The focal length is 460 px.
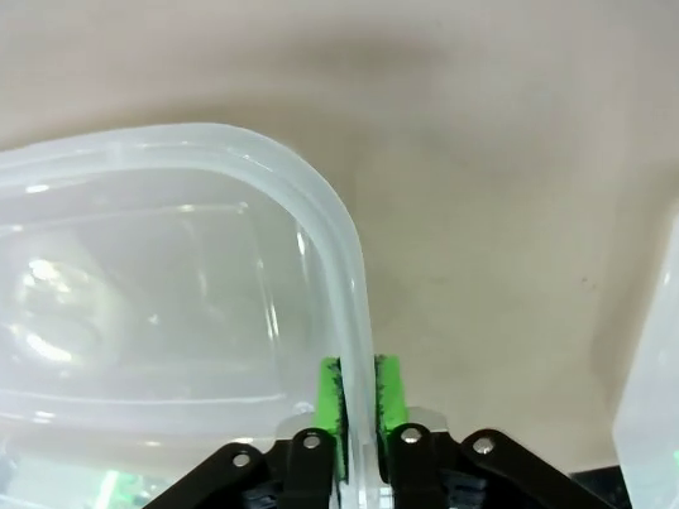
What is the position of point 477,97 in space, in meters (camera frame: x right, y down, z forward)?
(0.056, -0.064, 0.175)

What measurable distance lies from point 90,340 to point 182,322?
0.06 metres

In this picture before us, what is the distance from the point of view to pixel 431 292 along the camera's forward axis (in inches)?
8.33

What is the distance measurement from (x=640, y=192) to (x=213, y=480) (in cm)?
21.3

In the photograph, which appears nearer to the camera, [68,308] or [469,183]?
[469,183]

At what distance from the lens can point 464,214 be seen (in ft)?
0.64

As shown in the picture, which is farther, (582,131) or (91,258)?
(91,258)

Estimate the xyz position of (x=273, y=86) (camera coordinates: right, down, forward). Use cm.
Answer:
(-2.6, -6.7, 17.5)

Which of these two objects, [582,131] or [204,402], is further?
[204,402]

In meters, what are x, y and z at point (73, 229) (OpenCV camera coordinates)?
(-0.129, -0.014, 0.199)

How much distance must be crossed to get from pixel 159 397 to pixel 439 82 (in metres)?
0.22

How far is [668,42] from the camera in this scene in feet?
0.51

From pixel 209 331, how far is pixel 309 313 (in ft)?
0.17

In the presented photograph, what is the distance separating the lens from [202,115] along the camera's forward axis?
0.18 m

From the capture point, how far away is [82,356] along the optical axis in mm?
231

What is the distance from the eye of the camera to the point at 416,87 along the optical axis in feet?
0.57

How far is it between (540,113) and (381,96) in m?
0.07

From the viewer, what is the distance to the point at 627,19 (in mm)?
154

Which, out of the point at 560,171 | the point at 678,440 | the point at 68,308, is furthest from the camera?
the point at 678,440

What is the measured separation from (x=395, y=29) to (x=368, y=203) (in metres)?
0.07

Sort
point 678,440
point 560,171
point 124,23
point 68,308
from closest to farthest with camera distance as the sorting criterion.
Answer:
point 124,23, point 560,171, point 68,308, point 678,440

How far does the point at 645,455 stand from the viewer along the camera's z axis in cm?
26.3

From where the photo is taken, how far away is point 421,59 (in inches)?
6.66
